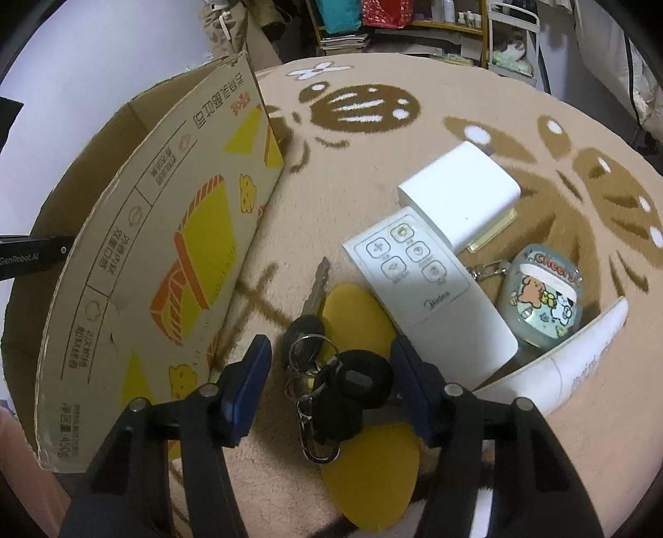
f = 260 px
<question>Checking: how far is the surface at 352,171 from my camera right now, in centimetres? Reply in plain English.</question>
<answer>The surface at 352,171 lies at roughly 18.4 centimetres from the camera.</answer>
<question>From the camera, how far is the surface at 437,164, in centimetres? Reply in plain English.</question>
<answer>Looking through the camera, the surface at 437,164 is about 13.5 centimetres away.</answer>
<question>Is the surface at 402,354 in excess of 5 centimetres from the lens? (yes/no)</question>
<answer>Yes.</answer>
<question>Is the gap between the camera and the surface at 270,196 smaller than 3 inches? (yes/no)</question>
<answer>No.</answer>
